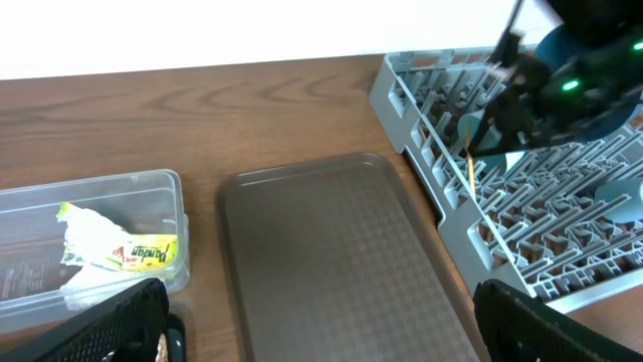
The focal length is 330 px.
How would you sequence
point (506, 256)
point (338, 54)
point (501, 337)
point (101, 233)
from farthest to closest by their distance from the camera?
point (338, 54) → point (506, 256) → point (101, 233) → point (501, 337)

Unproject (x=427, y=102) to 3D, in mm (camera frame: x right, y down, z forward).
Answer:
(200, -154, 632)

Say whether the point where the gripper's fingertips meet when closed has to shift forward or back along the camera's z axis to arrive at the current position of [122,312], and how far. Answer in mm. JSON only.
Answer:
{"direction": "back", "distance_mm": 21}

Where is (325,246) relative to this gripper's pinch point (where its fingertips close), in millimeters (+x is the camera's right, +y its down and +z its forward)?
(2, 61, 381)

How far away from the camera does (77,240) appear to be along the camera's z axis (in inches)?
14.88

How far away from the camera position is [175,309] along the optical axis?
1.319ft

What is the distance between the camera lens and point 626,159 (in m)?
0.64

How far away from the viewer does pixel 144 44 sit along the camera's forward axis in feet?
1.95

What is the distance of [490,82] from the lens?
0.72m

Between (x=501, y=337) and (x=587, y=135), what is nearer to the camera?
(x=501, y=337)

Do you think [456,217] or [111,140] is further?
[111,140]

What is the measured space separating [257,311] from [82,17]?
0.55m

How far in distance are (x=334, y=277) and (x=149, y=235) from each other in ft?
0.82

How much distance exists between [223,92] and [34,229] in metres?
0.36

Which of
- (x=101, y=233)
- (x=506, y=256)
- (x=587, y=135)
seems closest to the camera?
(x=587, y=135)

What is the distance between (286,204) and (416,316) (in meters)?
0.24

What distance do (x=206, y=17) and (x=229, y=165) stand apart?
0.28m

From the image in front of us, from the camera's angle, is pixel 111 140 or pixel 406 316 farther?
pixel 111 140

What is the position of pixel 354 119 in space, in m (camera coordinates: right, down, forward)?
(0.058, -0.121, 0.637)

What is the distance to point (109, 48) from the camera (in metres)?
0.58

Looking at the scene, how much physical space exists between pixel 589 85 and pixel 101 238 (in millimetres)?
537

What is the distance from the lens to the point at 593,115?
0.30 m

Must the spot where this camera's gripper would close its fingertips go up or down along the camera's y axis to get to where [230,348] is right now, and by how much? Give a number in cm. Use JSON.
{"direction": "down", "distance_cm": 16.5}

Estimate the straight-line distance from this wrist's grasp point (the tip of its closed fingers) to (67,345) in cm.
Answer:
5.9

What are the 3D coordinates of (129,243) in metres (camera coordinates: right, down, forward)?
(-0.242, 0.077, 0.401)

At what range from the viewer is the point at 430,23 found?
751mm

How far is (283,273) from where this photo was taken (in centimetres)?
44.6
